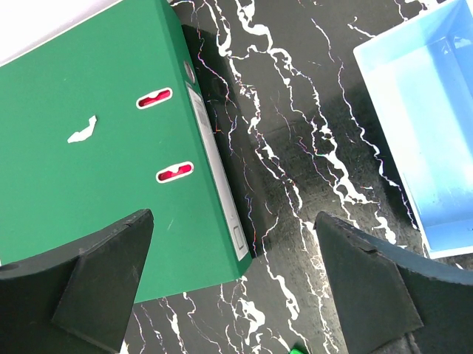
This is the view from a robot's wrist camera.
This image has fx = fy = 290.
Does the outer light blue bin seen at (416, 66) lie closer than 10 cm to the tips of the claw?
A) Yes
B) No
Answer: B)
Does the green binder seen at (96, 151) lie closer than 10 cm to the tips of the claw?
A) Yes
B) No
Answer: B)
